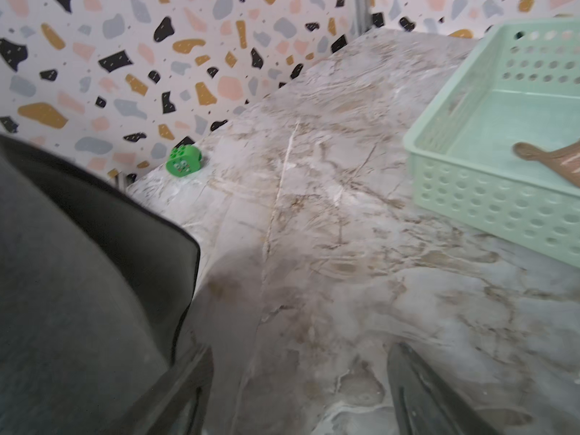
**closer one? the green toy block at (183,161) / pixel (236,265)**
Closer: pixel (236,265)

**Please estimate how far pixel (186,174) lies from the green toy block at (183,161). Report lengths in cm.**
Somewhere around 2.7 centimeters.

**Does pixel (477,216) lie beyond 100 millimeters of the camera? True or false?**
True.

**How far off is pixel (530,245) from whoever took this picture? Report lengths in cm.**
Close to 20.6 centimeters.

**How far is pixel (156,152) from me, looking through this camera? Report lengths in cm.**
Depth: 59.7 centimeters.

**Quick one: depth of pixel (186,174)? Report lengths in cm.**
Pixel (186,174) sits about 48.3 centimeters away.

